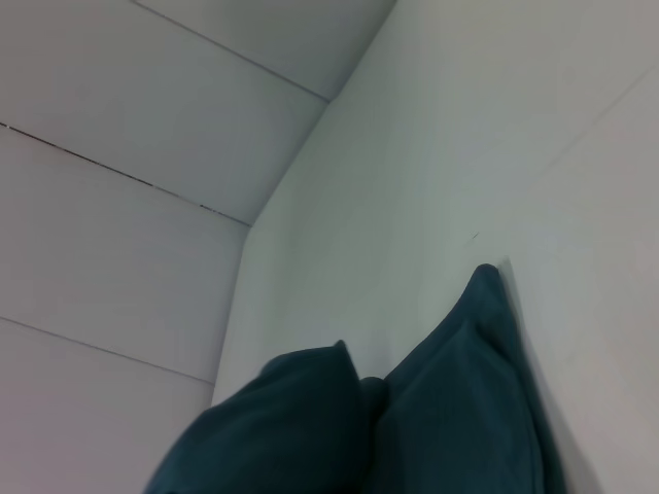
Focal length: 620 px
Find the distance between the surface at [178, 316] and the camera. About 1.139 metres
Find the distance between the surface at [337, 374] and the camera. About 0.446 metres
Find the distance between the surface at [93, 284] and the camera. About 1.095 metres
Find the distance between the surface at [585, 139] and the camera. About 0.403 metres
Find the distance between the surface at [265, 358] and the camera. About 0.877 metres
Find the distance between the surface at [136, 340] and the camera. About 1.078 metres
